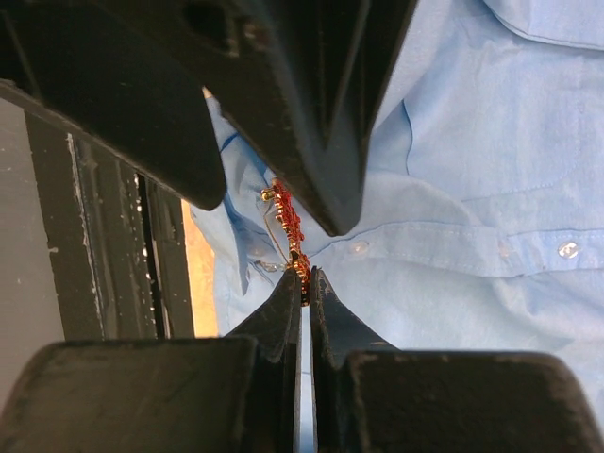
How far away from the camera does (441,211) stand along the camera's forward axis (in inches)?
10.62

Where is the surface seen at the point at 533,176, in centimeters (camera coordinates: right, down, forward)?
(15.5, -3.8, 25.5)

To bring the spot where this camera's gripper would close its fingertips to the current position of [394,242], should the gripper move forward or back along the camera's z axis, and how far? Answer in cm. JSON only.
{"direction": "forward", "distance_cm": 13.4}

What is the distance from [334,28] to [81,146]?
340 millimetres

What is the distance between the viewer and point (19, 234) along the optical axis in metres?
0.373

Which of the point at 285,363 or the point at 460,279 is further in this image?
the point at 460,279

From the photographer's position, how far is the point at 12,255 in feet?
1.249

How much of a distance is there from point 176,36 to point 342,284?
26.6 centimetres

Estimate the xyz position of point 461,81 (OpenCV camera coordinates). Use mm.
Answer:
(102, -102, 249)

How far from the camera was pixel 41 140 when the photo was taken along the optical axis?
13.43 inches

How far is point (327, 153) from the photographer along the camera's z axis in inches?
3.32

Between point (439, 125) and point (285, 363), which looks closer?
point (285, 363)

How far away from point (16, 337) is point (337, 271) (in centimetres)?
37.3

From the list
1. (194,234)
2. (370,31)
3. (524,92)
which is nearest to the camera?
(370,31)

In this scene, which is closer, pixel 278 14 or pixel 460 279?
pixel 278 14

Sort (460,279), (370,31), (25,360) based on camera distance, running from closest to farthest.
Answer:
1. (370,31)
2. (460,279)
3. (25,360)

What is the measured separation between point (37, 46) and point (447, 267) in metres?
0.266

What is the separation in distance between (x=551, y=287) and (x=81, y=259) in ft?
1.345

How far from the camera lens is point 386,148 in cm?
26.1

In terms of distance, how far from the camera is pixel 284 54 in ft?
0.181

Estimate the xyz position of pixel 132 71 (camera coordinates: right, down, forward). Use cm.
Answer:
(-5.0, -4.6, 10.4)

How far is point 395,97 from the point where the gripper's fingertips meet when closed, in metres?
0.142

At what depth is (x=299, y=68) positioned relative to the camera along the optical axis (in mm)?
63

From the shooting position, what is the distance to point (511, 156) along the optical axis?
0.256 metres

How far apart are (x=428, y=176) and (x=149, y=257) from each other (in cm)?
26.0

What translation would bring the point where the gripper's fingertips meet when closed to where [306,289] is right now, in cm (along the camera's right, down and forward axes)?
(0.0, 0.2, -2.1)

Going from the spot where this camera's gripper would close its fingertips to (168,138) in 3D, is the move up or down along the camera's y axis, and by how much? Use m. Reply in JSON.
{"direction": "up", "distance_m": 0.048}
